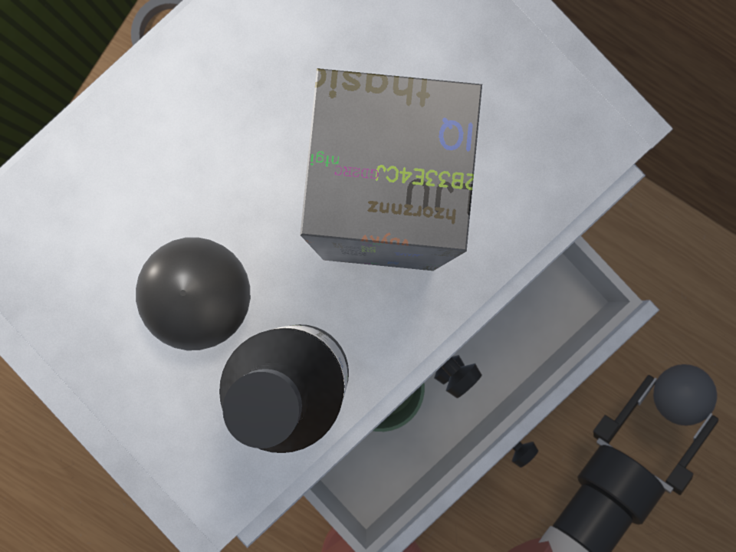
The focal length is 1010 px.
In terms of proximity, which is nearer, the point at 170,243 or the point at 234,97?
the point at 170,243

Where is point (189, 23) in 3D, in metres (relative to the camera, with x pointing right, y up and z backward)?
(-0.112, 0.158, -0.635)

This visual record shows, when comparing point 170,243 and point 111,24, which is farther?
point 111,24

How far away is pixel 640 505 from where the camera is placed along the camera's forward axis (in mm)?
1045

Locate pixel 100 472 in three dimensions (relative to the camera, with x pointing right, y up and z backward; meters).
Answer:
(-0.336, -0.247, -1.275)

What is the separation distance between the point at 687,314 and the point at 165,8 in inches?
30.17

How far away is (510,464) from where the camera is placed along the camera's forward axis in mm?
1275

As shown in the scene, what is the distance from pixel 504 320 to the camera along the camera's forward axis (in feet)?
3.30

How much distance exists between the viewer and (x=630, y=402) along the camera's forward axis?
3.646 feet

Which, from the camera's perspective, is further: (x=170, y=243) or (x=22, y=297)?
(x=22, y=297)

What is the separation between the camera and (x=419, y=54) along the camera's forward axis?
63.5 cm

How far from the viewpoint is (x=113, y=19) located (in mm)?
1911

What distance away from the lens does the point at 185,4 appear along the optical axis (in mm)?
636

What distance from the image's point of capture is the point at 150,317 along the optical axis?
0.57m

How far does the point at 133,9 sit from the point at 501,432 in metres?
0.74

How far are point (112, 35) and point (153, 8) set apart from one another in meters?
0.72

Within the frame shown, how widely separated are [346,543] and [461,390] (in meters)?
0.53
